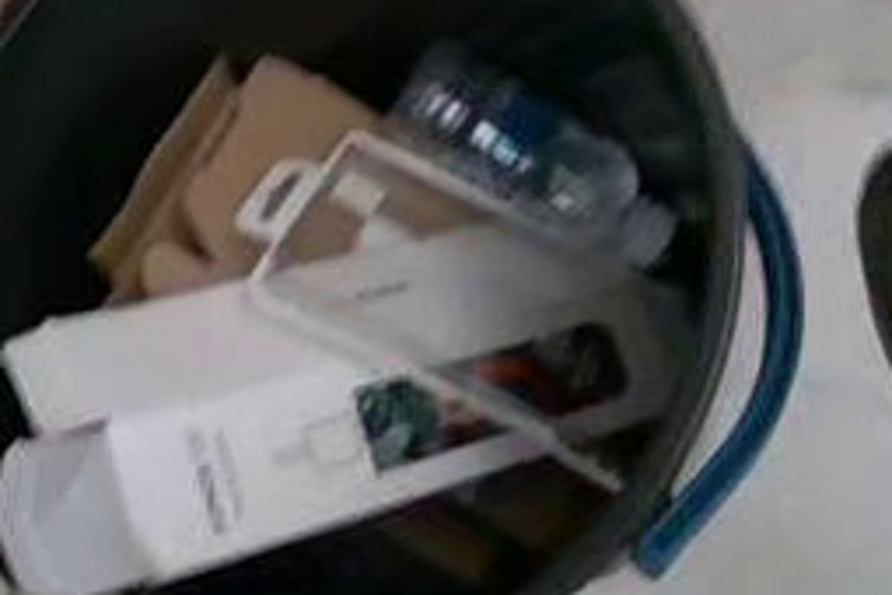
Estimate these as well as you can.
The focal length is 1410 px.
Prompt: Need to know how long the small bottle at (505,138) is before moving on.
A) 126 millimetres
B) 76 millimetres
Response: A) 126 millimetres

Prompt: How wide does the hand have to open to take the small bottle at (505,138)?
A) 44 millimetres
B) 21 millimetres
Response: A) 44 millimetres

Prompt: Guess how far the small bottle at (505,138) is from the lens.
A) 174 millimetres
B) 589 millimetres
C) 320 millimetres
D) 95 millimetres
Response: B) 589 millimetres

